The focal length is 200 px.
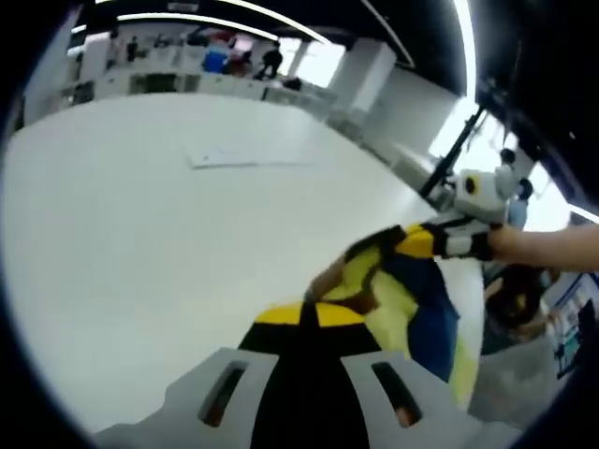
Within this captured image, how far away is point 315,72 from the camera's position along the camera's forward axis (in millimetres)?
4933

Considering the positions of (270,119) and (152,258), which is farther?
(270,119)

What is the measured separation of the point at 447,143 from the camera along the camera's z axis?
11.661 ft

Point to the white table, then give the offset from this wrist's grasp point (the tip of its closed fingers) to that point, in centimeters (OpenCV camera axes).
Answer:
(140, 234), offset (-17.7, -3.4, 3.5)

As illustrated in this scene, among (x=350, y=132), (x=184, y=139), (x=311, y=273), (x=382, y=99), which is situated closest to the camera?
(x=311, y=273)

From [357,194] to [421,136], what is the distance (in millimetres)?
4802

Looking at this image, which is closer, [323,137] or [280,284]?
[280,284]

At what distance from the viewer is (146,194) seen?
0.648 ft

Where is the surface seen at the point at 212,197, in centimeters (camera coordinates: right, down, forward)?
(-12.8, -2.9, 25.0)

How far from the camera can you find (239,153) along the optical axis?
1.198ft

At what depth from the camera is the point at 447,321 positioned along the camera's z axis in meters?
0.17

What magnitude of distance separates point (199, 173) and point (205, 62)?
219.3cm

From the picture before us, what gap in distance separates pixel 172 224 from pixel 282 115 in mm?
735

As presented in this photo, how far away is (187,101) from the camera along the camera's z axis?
517 millimetres

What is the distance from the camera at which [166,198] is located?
21.0cm

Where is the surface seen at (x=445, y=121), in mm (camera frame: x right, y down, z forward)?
(3261, -2323, 3447)

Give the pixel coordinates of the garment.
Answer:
(413, 303)

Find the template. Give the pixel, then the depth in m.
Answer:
[245,156], 0.368 m

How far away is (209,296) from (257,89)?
2404 millimetres

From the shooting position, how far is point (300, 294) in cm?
20.1
